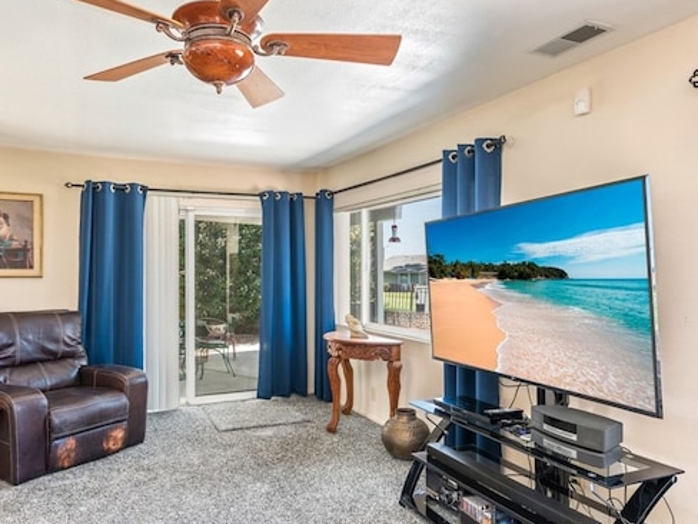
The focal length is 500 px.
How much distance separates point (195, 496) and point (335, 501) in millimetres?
830

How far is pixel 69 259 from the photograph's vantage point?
4.34m

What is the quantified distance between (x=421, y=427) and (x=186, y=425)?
2.01 m

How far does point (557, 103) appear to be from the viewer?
2.80 meters

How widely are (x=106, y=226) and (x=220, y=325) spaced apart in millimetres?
1481

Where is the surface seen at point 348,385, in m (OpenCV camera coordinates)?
(-0.02, 1.13, 4.59)

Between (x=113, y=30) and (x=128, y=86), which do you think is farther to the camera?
(x=128, y=86)

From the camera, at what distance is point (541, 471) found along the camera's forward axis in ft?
7.87

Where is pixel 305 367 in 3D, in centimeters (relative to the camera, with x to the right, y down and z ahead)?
(-47, 110, 524)

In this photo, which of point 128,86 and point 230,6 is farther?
point 128,86

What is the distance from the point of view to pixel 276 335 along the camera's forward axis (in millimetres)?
5050

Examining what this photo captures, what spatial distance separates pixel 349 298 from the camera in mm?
5061

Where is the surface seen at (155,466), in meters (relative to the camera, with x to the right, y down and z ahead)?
(-1.32, 1.39, 3.31)

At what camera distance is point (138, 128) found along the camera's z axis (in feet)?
11.8

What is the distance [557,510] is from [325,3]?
2.19 metres

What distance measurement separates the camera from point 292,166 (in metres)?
5.19

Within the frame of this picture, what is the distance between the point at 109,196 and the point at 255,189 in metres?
1.44

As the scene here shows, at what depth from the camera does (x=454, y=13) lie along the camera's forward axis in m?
2.10

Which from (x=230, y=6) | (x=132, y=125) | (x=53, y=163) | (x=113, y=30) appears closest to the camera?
(x=230, y=6)

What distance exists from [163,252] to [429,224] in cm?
275

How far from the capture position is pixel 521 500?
2182 millimetres

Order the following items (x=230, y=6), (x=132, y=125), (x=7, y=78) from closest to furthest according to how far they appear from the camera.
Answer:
(x=230, y=6) < (x=7, y=78) < (x=132, y=125)

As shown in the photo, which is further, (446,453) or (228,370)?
(228,370)
